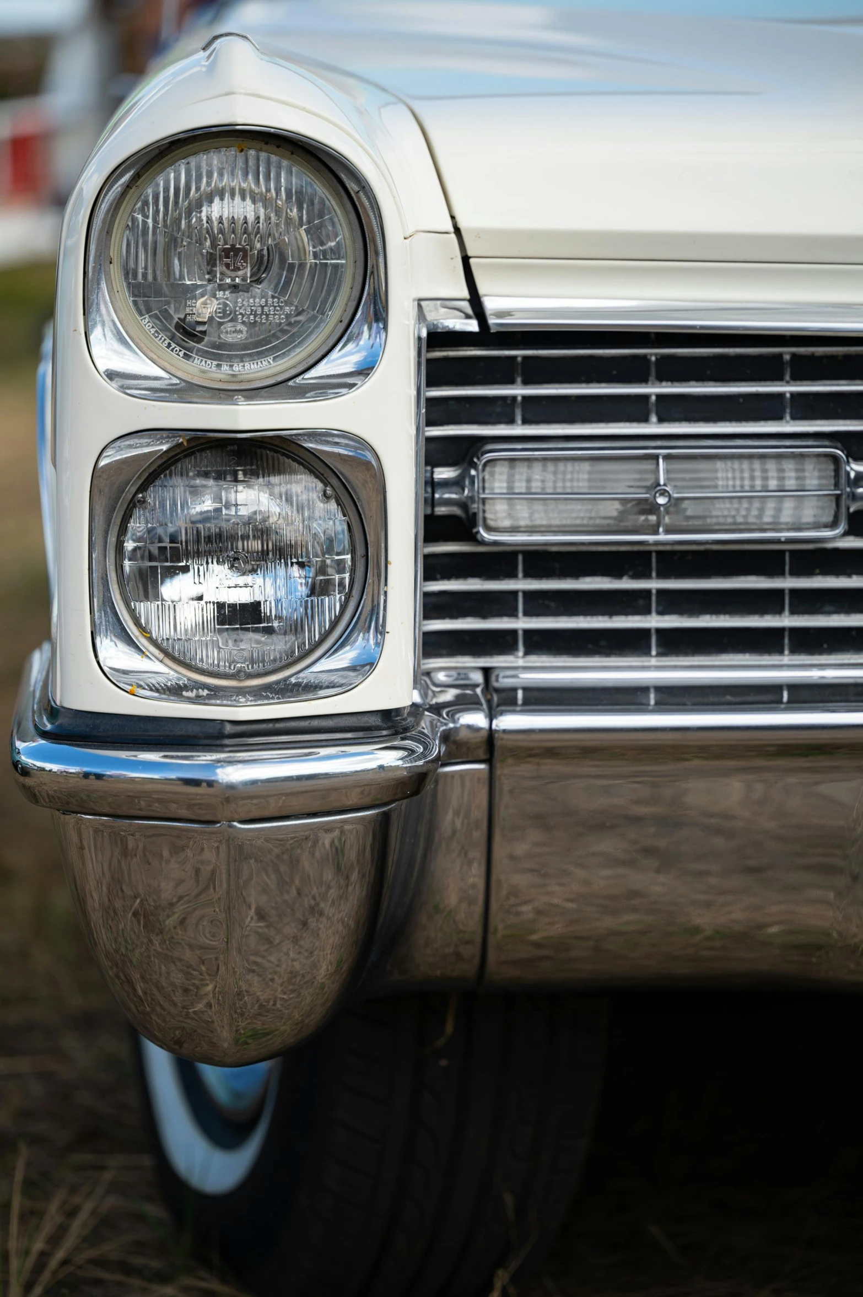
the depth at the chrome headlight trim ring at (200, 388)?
The camera is 1094 mm from the chrome headlight trim ring at (200, 388).
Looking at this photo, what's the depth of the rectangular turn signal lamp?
Maybe 1144 mm.
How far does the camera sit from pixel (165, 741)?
Roughly 1103 mm from the viewpoint.
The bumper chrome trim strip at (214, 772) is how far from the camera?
About 1082 mm.
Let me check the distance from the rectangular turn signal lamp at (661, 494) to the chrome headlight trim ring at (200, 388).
That's roughly 268 mm.
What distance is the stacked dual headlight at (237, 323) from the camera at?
Roughly 1105 mm.
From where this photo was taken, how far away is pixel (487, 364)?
Its depth is about 1142 mm.
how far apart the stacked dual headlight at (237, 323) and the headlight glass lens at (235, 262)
Estimated: 34 mm.
